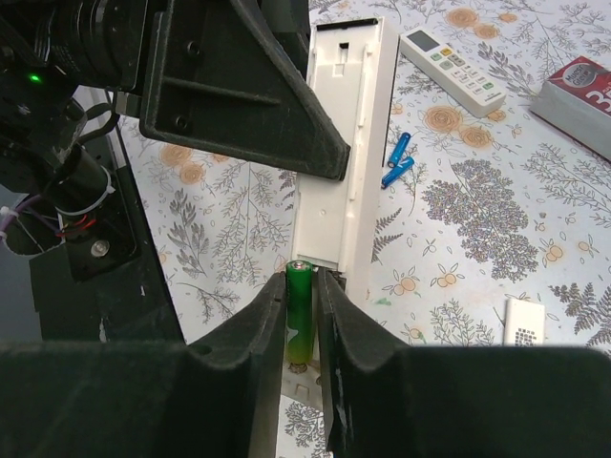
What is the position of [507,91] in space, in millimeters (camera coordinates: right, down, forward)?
(226, -160, 417)

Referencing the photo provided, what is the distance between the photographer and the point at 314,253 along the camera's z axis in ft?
0.475

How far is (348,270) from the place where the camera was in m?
0.140

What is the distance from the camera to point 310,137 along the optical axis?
135 millimetres

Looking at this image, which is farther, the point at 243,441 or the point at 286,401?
the point at 286,401

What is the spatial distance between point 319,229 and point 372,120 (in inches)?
1.73

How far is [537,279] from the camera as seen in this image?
31.5 centimetres

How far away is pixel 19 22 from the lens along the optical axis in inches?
8.11

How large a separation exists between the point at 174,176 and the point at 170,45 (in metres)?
0.290

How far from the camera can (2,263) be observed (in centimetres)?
39.2

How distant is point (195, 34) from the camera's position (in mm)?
151

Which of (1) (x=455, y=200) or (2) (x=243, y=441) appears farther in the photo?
(1) (x=455, y=200)

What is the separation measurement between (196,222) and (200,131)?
23.9cm

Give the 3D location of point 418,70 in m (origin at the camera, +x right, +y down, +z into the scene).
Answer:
(0.136, -0.196, 0.449)

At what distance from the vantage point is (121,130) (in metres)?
0.465

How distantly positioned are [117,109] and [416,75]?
386 mm
